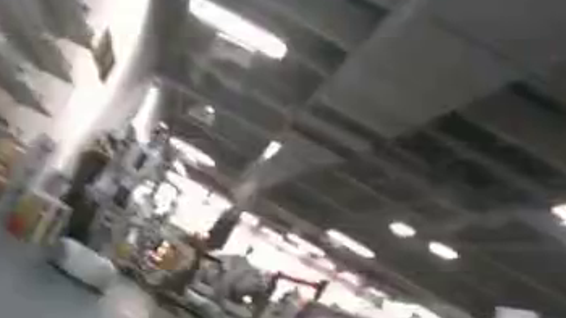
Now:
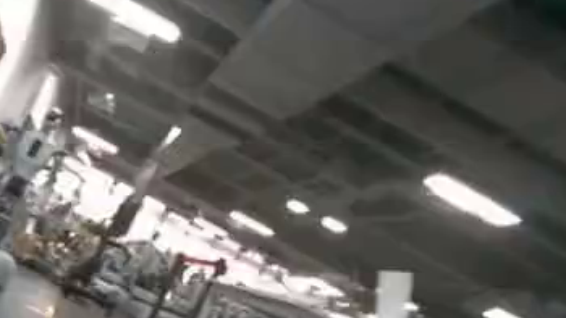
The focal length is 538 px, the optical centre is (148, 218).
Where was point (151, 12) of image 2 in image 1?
[257, 28]
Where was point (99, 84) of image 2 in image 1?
[200, 97]
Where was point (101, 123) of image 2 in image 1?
[199, 135]
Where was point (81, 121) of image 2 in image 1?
[179, 133]
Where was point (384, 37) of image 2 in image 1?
[511, 56]
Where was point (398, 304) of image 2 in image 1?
out of view
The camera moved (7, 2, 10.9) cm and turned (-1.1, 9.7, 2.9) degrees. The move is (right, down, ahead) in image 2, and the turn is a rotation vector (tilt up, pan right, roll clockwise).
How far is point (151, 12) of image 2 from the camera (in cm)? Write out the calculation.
Same point in image 1: (257, 28)
Lens distortion: small
Without the rotation = (257, 28) rotated by (1.1, -9.7, -2.9) degrees = (155, 17)
Disparity in y = 17 - 12 = 5 px, too small to triangulate
Estimated depth ~ 592.9 cm
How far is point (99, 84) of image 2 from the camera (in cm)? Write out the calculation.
Same point in image 1: (200, 97)
Lens distortion: small
Without the rotation = (200, 97) rotated by (1.1, -9.7, -2.9) degrees = (102, 86)
Disparity in x = 102 - 99 = 3 px, too small to triangulate
Estimated depth ~ 779.3 cm
